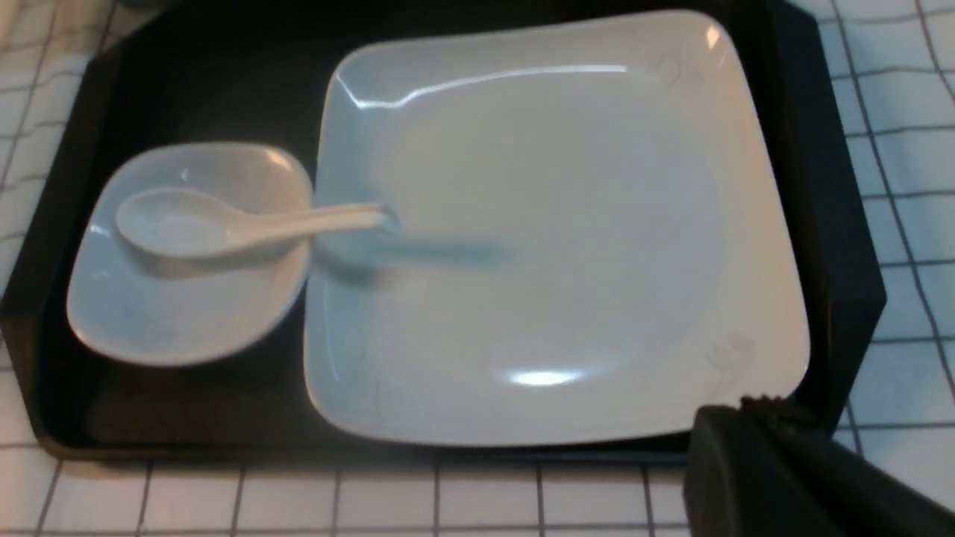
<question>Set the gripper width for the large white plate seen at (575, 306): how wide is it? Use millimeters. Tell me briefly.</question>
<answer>About 252 mm.</answer>
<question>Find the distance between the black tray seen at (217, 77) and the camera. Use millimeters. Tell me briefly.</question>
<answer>It's 454 mm away.</answer>
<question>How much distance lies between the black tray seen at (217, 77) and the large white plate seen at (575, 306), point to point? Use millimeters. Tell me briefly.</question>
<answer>Just about 290 mm.</answer>
